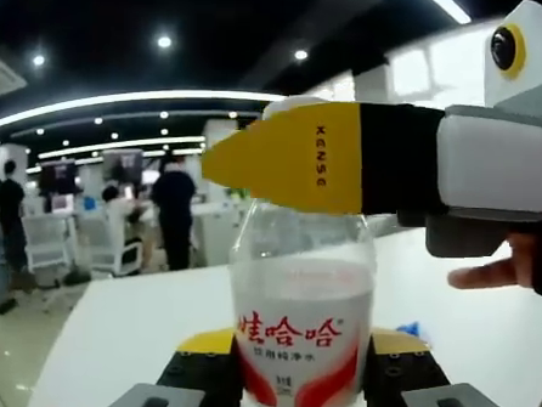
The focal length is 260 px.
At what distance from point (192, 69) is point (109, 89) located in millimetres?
1442

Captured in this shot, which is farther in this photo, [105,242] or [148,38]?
[148,38]

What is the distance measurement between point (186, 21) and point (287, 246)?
122.61 inches

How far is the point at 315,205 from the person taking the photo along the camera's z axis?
0.216 feet

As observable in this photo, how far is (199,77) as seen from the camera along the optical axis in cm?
363.5

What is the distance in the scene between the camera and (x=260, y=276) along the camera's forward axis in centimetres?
7.7

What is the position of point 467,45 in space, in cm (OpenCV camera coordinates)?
(184.6, -162.3, 161.8)

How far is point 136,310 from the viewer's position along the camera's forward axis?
0.690 metres

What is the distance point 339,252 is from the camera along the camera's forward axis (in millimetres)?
78

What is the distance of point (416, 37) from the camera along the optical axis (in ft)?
7.090

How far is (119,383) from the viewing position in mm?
365

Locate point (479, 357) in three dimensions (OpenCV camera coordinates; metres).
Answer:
(0.435, 0.326, 0.337)

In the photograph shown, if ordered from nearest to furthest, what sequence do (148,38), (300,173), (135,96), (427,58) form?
(300,173) < (427,58) < (148,38) < (135,96)

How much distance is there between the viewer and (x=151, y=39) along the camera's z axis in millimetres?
2404

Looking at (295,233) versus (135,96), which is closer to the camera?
(295,233)

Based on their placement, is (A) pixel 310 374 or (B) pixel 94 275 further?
(B) pixel 94 275

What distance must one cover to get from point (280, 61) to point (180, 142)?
3.101 metres

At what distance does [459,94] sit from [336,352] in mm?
2756

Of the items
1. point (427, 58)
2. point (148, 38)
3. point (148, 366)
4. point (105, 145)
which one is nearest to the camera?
point (148, 366)

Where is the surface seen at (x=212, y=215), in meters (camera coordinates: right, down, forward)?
(-0.729, 0.143, 3.131)

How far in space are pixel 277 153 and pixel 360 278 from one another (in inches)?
1.81

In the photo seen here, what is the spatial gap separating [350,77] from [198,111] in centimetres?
316.2

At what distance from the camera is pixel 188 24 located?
230.2 centimetres
